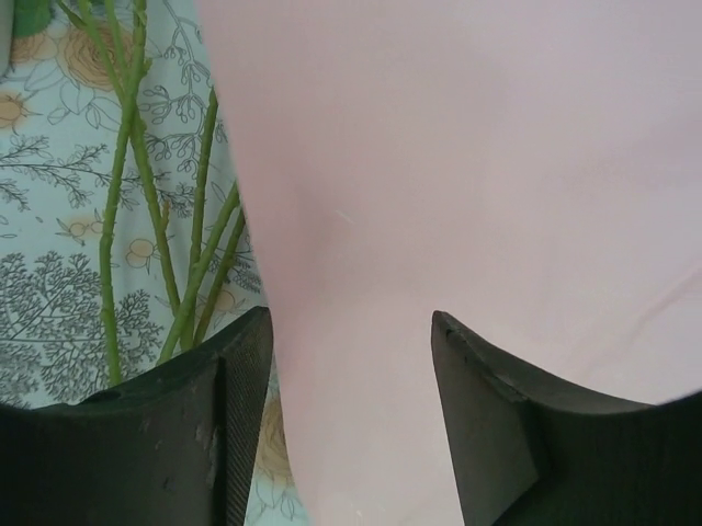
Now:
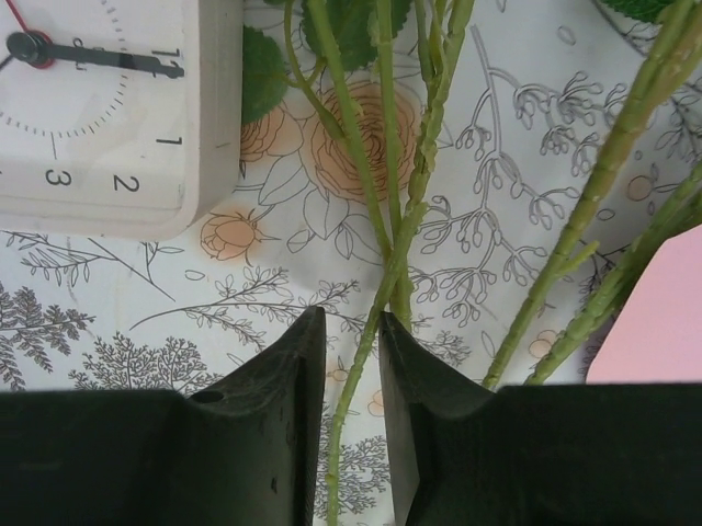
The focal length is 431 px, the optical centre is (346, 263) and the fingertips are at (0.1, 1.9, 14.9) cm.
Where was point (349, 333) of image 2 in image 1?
[103, 188]
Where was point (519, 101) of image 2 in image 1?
[199, 34]
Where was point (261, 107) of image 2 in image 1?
[28, 30]
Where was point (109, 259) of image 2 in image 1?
out of view
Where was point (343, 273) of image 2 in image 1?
[94, 139]
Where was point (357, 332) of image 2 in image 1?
[108, 186]
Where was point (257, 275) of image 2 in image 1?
[22, 142]
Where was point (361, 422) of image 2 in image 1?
[122, 275]
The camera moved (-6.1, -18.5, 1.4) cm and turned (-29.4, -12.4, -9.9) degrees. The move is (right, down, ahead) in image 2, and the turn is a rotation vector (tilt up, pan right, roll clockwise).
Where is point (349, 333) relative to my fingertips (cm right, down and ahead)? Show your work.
In image 1: (103, 188)
Lens distortion: small
Corrected for the turn = (103, 188) rotated by (29.4, 12.4, 9.9) degrees = (206, -110)
Disparity in y = -110 − 333 = -443 px
Pixels from centre = -110 − 263 = -373 px
Depth = (focal length × move down − pixels from centre × move ahead) / disparity = (431 × (-18.5) − (-373) × 1.4) / (-443) = (-7973.5 − (-522.2)) / (-443) = -7451.3 / (-443) = 16.8 cm
Right of the camera = (x − centre x) × depth / focal length = (349 − 346) × 16.8 / 431 = 0.1 cm
Down from the camera = (y − centre y) × depth / focal length = (333 − 263) × 16.8 / 431 = 2.7 cm
Offset = (right, down, depth) − fingertips = (0.1, 2.7, 16.8) − (0.1, 1.9, 14.9) = (0.0, 0.8, 1.9) cm
Between the fingers? no
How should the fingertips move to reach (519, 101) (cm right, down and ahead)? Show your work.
In image 1: (199, 34)
Lens distortion: small
Corrected for the turn = (199, 34) rotated by (29.4, 12.4, 9.9) degrees = (331, -411)
Disparity in y = -411 − 101 = -512 px
Pixels from centre = -411 − 263 = -674 px
Depth = (focal length × move down − pixels from centre × move ahead) / disparity = (431 × (-18.5) − (-674) × 1.4) / (-512) = (-7973.5 − (-943.6)) / (-512) = -7029.9 / (-512) = 13.7 cm
Right of the camera = (x − centre x) × depth / focal length = (519 − 346) × 13.7 / 431 = 5.5 cm
Down from the camera = (y − centre y) × depth / focal length = (101 − 263) × 13.7 / 431 = -5.1 cm
Offset = (right, down, depth) − fingertips = (5.5, -5.1, 13.7) − (0.1, 1.9, 14.9) = (5.4, -7.0, -1.2) cm
Between the fingers? no
